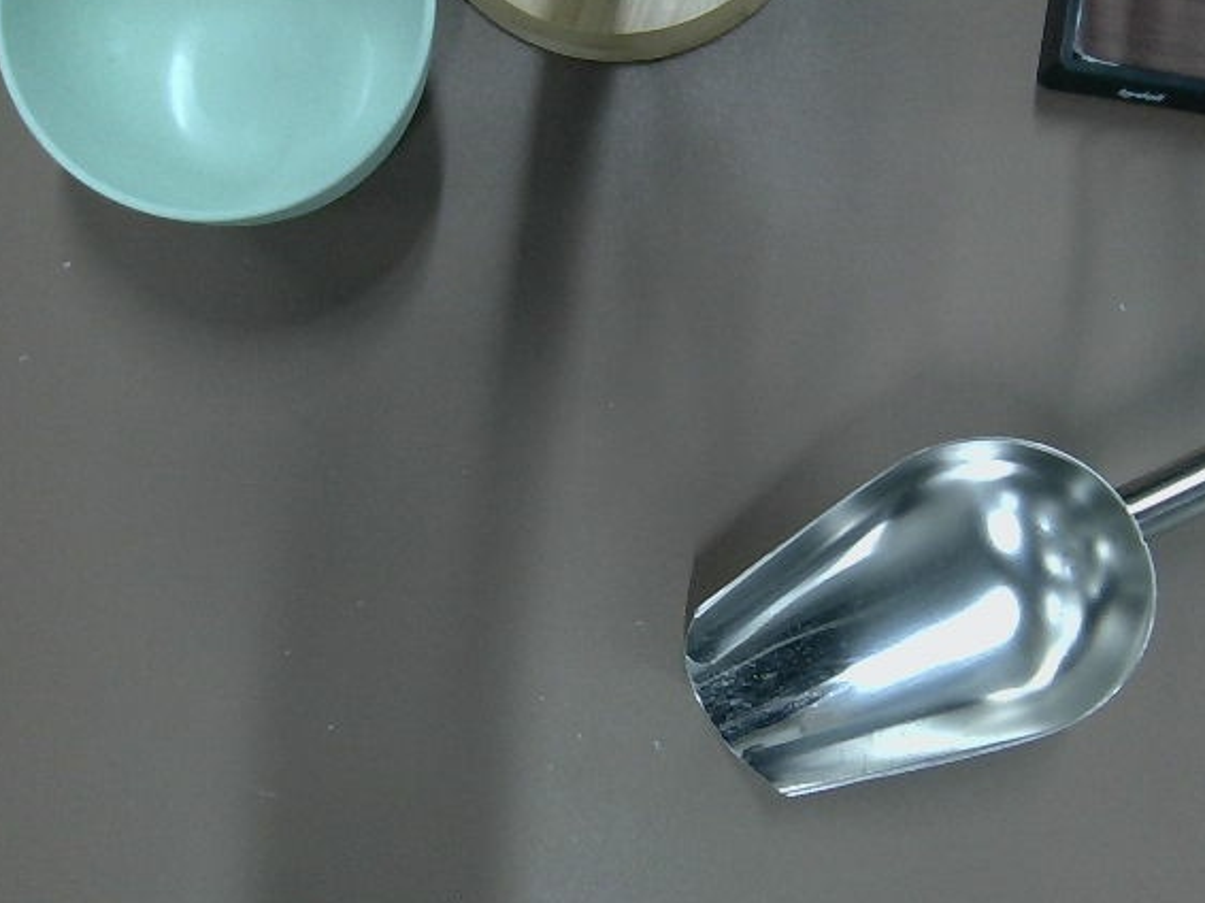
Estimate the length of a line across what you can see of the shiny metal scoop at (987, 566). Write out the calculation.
True span ≈ 10.0 cm
Opposite edges: (959, 442), (1027, 739)
Apparent span = √((1027 − 959)² + (739 − 442)²) = 305 px
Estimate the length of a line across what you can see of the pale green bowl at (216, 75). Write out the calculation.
True span ≈ 12.4 cm
Opposite edges: (11, 97), (420, 97)
Apparent span = 420 − 11 = 409 px
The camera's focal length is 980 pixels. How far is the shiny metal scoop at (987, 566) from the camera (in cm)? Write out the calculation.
Depth = focal length × true span / apparent span = 980 × 10.0 / 305 = 32.1 cm
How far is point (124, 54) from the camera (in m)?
0.339
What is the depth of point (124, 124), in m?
0.330
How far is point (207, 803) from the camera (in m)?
0.350
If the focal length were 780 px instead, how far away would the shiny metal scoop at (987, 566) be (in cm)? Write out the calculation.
Depth = focal length × true span / apparent span = 780 × 10.0 / 305 = 25.6 cm
